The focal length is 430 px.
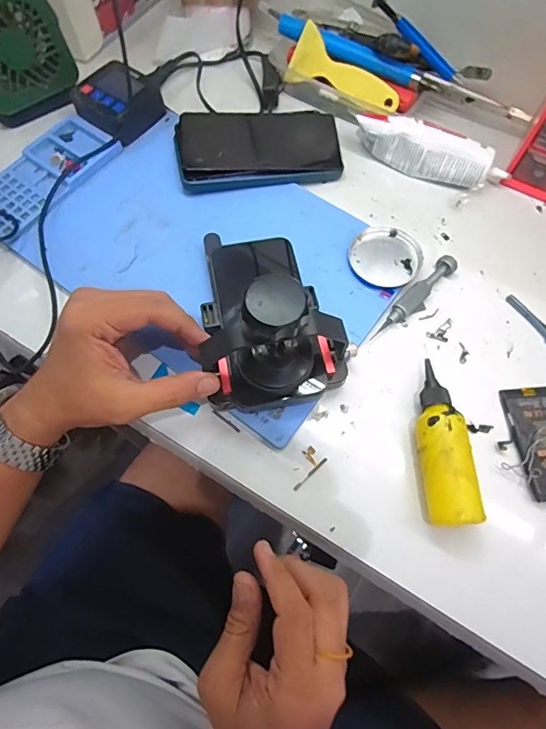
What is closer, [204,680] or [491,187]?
[204,680]

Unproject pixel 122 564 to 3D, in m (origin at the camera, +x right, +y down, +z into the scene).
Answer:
(-0.153, 0.204, 0.443)

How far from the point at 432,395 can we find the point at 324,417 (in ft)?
0.274

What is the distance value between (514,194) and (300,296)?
321mm

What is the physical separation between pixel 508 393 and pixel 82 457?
985mm

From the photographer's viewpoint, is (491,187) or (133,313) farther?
(491,187)

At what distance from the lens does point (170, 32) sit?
0.475 meters

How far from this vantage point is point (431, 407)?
32.4cm

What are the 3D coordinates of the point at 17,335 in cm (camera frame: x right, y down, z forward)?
(-24.3, -2.7, 41.3)

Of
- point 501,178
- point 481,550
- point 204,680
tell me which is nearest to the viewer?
point 204,680

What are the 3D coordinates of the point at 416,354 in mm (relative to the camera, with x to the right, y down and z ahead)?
(122, -8, 367)

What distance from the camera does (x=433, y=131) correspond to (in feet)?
1.359

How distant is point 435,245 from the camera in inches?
16.20

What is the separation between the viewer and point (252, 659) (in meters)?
0.279

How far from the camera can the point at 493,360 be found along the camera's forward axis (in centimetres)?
36.6

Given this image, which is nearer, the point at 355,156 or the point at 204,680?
the point at 204,680

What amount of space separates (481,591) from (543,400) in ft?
0.502

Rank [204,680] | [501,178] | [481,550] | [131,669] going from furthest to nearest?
[501,178] > [131,669] > [481,550] > [204,680]

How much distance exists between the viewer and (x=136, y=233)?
0.404 metres

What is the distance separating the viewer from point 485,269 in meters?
0.402

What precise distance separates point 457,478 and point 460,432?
34 millimetres

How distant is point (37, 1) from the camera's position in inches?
15.79

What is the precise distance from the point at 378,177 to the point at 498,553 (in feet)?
1.178
